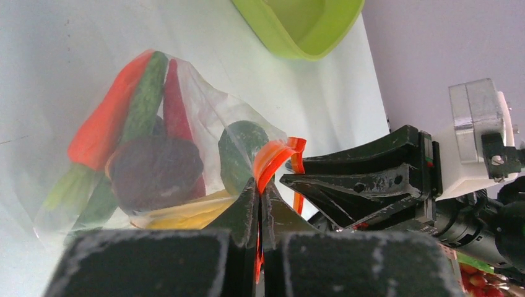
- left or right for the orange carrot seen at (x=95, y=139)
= left
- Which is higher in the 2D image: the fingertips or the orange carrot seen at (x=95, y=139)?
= the orange carrot seen at (x=95, y=139)
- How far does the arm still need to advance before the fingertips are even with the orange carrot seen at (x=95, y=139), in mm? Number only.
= 131
